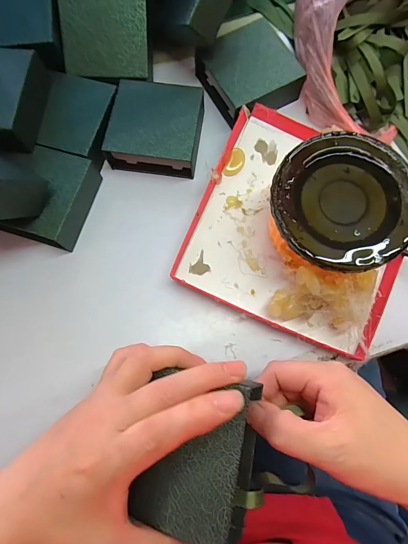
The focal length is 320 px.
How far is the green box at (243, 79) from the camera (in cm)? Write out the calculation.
Opposite edges: (210, 97), (293, 52)
Real size ≈ 10.7 cm
Apparent size = √((293 − 210)² + (97 − 52)²) = 94 px
Distance = focal length × real size ÷ apparent size = 320 × 10.7 ÷ 94 = 36.4 cm
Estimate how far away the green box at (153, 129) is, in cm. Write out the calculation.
Opposite edges: (108, 121), (201, 133)
Real size ≈ 10.1 cm
Apparent size = √((201 − 108)² + (133 − 121)²) = 94 px
Distance = focal length × real size ÷ apparent size = 320 × 10.1 ÷ 94 = 34.4 cm
